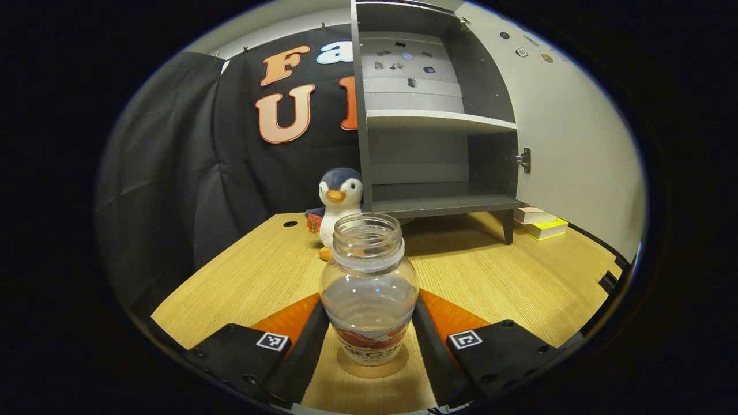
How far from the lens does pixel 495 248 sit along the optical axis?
1.238 ft

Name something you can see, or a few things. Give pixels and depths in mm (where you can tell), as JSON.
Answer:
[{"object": "wooden table", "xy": [490, 282], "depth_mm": 273}, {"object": "coaster", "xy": [373, 369]}, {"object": "bottle", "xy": [369, 291], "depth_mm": 101}, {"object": "plush penguin", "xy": [337, 202], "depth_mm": 379}, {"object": "black cloth", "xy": [190, 173]}]

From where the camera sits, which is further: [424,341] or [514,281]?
[514,281]

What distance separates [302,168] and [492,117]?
0.762 m

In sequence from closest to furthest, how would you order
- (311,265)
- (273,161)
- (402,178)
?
(311,265)
(402,178)
(273,161)

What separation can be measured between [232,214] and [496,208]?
112.5cm

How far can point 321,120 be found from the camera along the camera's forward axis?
0.701 metres

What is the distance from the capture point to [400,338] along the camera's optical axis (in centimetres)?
11.7

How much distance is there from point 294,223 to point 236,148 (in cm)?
58.7

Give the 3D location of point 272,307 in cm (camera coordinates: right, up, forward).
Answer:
(-17.5, -20.3, 26.7)

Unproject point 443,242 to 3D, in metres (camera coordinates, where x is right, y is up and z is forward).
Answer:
(0.202, -0.094, 0.449)

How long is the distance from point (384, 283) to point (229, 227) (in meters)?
1.023

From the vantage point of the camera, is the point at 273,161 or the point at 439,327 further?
the point at 273,161

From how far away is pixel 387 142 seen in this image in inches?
20.79

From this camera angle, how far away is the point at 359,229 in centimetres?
11.4

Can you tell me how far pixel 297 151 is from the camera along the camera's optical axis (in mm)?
749

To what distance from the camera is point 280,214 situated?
84.2cm

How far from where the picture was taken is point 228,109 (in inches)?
25.70
